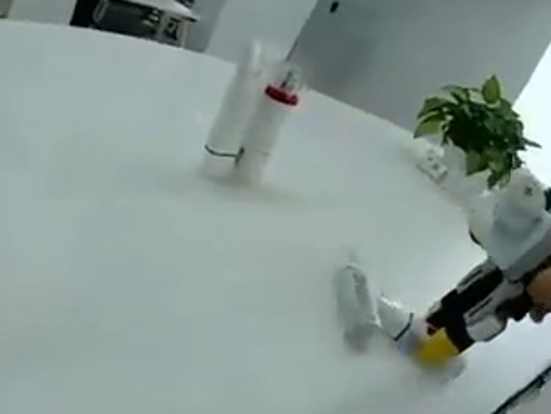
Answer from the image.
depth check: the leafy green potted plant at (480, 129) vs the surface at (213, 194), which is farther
The leafy green potted plant at (480, 129)
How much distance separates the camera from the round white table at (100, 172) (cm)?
38.1 cm
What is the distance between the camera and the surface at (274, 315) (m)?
0.321 m
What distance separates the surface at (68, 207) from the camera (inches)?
12.3 in
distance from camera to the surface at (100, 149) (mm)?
417 mm
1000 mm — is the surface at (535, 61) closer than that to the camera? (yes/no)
No
